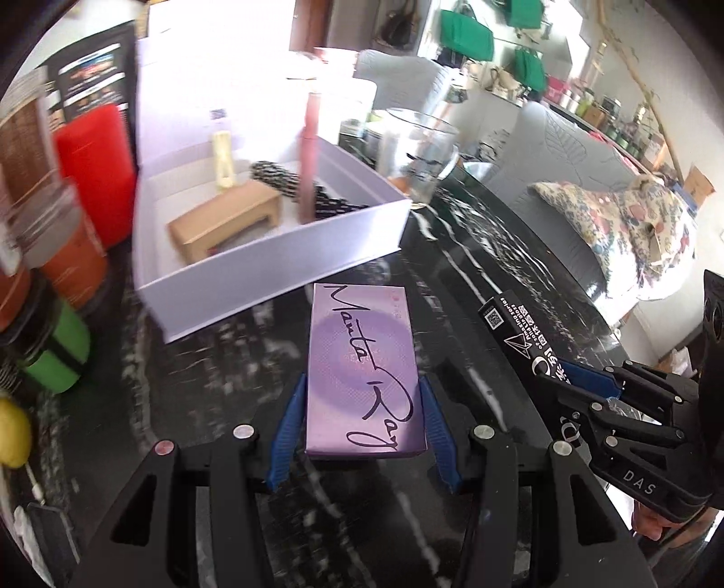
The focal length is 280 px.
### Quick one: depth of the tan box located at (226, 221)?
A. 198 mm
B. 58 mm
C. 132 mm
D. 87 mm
A

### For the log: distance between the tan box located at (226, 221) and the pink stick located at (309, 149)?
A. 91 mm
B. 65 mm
A

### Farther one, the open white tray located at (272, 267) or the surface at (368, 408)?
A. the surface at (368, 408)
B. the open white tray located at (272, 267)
B

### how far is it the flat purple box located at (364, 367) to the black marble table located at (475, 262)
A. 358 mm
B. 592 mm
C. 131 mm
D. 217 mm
D

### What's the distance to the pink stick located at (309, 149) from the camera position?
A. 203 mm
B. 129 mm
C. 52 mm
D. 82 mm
A

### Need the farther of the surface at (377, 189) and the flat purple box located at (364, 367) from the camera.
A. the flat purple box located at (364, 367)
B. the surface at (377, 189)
B

